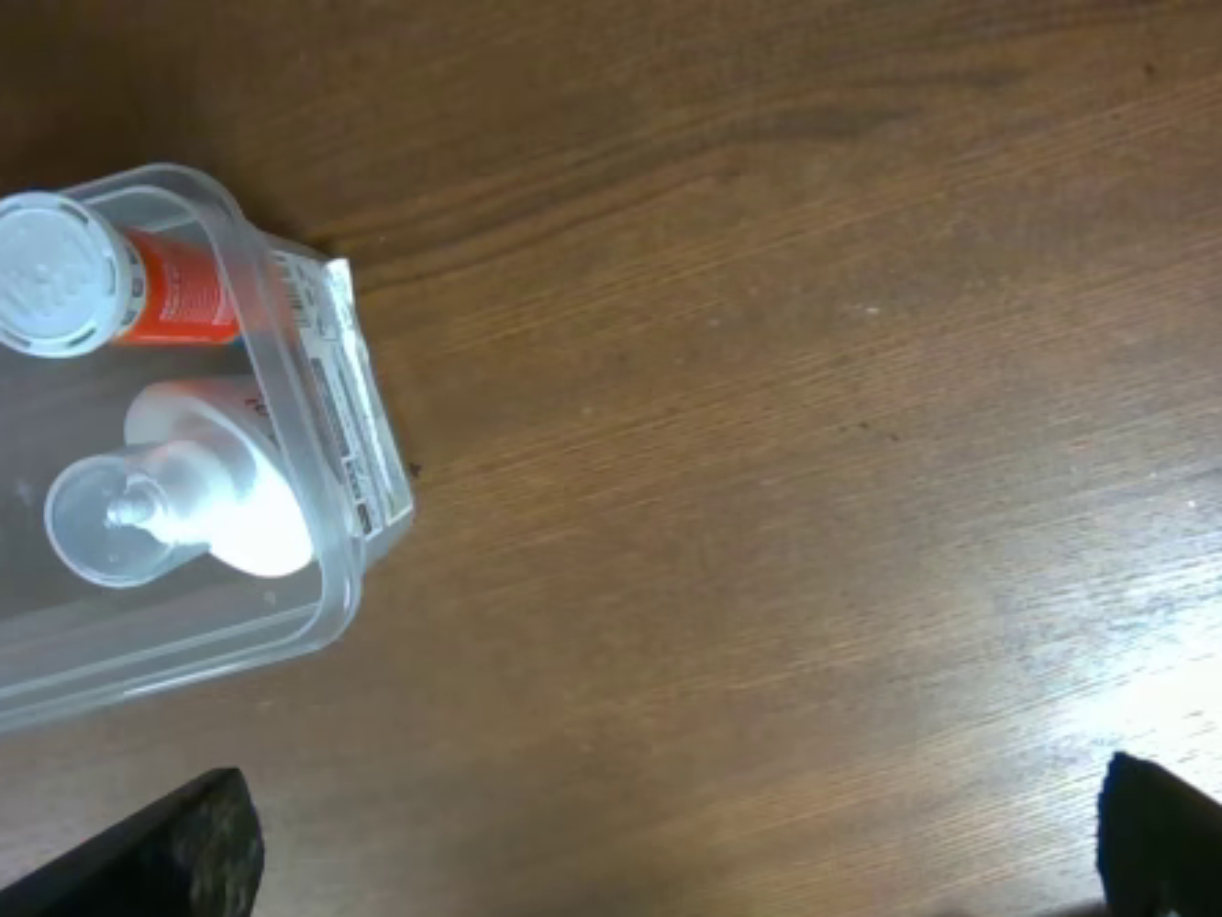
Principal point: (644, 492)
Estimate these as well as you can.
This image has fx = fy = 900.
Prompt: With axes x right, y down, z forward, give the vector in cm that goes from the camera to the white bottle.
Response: -10.8, 0.1, 20.6

